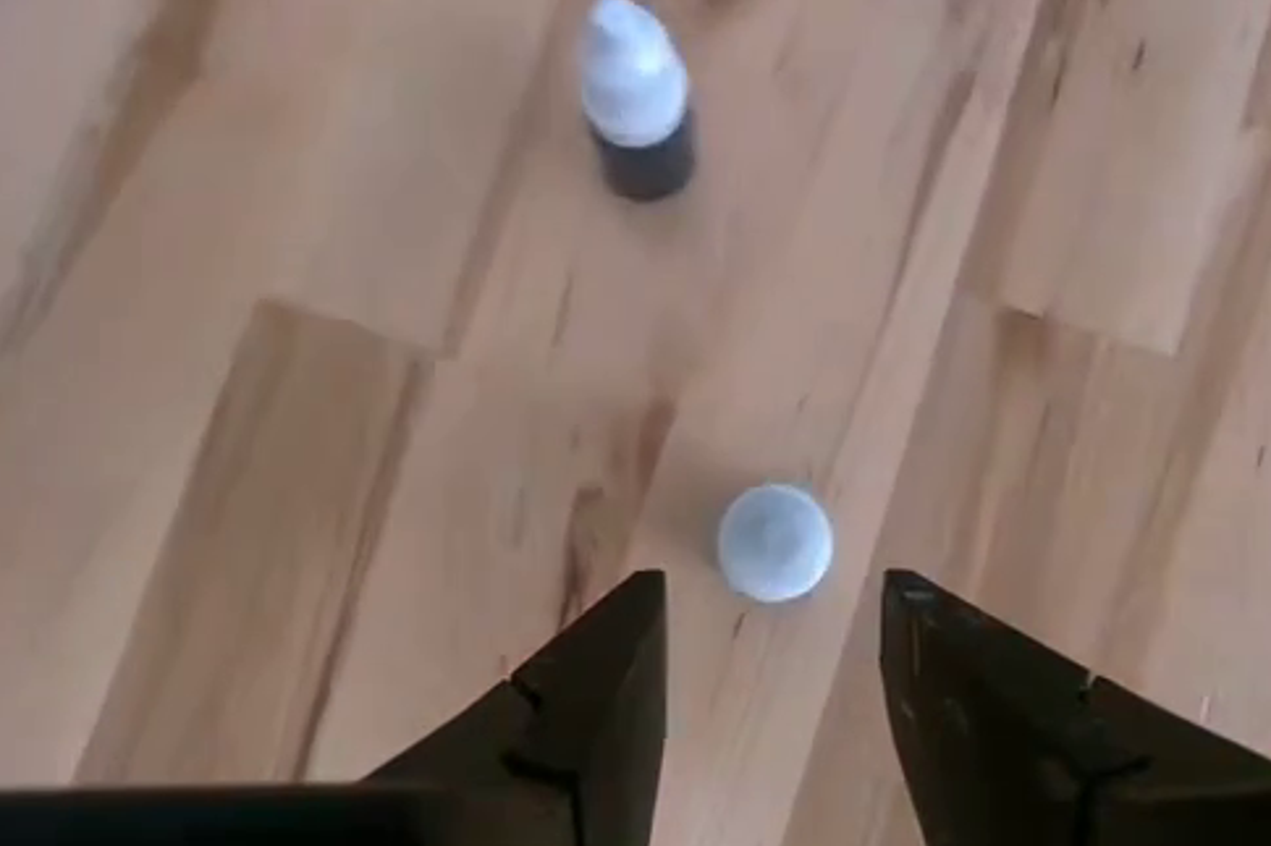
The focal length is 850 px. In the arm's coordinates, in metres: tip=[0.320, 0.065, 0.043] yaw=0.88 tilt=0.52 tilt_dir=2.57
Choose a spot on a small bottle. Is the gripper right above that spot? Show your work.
Small bottle: at (771, 540)
Spot straight below the gripper: (775, 601)
Error right in the picture ≈ -0.001 m
Error up in the picture ≈ 0.009 m
Picture right, in the arm's axes = (cos(yaw), sin(yaw)) = (cos(0.88), sin(0.88)) = (0.637, 0.771)
Picture up, in the arm's axes = (-sin(yaw), cos(yaw)) = (-0.771, 0.637)
Move = error right × picture right + error up × picture up = -0.001 × (0.637, 0.771) + 0.009 × (-0.771, 0.637) = (-0.008, 0.005) m
Goal = tip + move = (0.320, 0.065) + (-0.008, 0.005) = (0.312, 0.070) m
Length of the move = √((-0.008)² + 0.005²) = 0.009 m
Lined up (within 0.02 m)? 0.009 < 0.02, so yes
